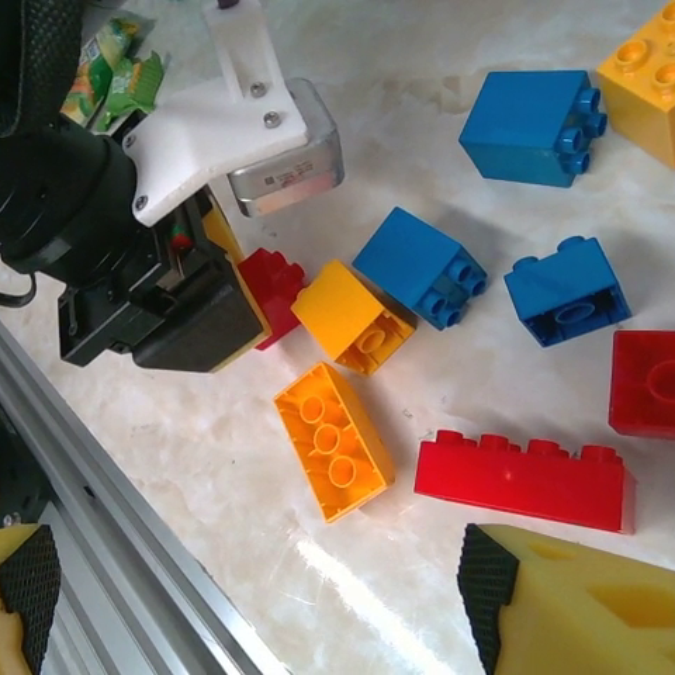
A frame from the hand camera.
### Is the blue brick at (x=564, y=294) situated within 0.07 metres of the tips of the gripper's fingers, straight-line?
No.

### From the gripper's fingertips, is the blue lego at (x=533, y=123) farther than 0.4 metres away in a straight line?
No.

